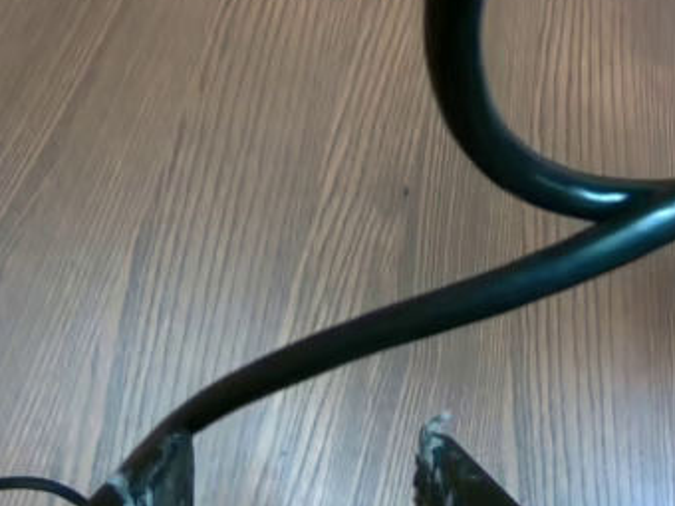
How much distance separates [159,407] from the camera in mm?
428

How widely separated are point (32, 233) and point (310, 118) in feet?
0.761

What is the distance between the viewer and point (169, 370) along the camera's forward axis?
0.438m

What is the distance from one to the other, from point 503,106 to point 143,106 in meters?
0.303

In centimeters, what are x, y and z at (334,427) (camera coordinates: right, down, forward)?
(-0.2, 11.7, 43.7)

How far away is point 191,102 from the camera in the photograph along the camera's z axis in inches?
20.50

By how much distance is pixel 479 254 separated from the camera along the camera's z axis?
1.640ft

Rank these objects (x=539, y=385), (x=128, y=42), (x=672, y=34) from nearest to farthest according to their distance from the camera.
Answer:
(x=539, y=385) → (x=128, y=42) → (x=672, y=34)

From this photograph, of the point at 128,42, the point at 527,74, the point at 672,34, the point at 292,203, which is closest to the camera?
the point at 292,203

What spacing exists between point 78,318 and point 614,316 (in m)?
0.392

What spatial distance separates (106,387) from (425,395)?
0.712 ft

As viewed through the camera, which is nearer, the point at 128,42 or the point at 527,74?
the point at 128,42

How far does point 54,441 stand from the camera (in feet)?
1.349

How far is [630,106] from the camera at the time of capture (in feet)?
1.889

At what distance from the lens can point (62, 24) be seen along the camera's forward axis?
53.5 centimetres

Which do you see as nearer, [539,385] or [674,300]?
[539,385]

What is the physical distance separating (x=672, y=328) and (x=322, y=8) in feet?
1.289

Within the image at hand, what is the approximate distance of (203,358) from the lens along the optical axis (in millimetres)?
444

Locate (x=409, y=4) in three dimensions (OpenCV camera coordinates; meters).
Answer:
(0.067, -0.229, 0.590)

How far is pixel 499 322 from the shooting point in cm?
48.1

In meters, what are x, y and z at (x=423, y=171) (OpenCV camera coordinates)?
(0.069, -0.066, 0.522)

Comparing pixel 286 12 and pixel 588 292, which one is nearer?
pixel 588 292
